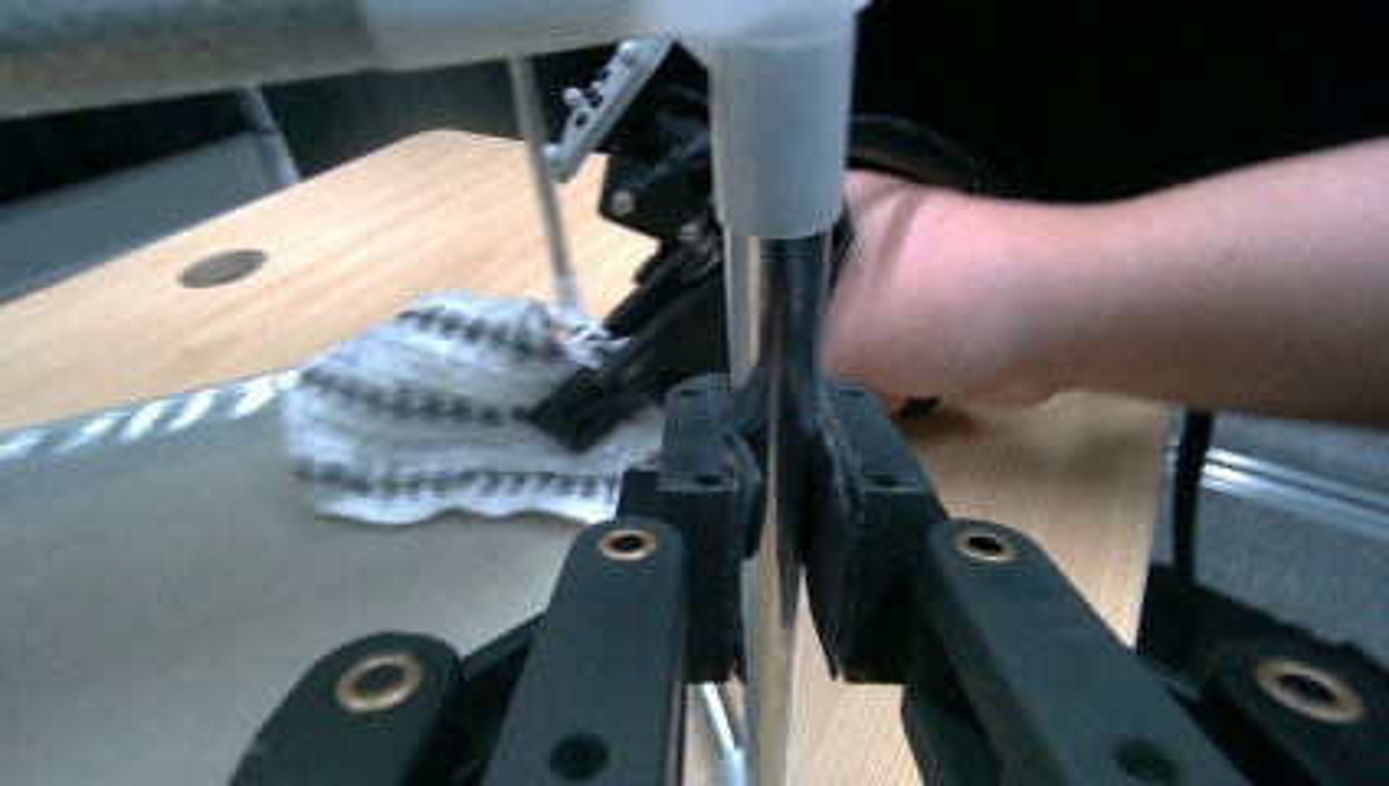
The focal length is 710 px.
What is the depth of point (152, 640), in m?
0.228
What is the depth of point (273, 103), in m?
1.538
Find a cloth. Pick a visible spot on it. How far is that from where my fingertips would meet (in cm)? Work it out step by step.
Where the fingertips would meet: pixel (760, 434), depth ≈ 11.2 cm
Cloth: pixel (411, 440), depth ≈ 26.8 cm
Ahead = object depth - fingertip depth = 26.8 - 11.2 = 15.6 cm
Right of the fingertips ≈ -11.7 cm
Down from the fingertips ≈ 1.2 cm
Distance = sqrt(ahead^2 + right^2 + down^2) = sqrt(15.6^2 + (-11.7)^2 + 1.2^2) = 19.5 cm
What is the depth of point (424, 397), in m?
0.260
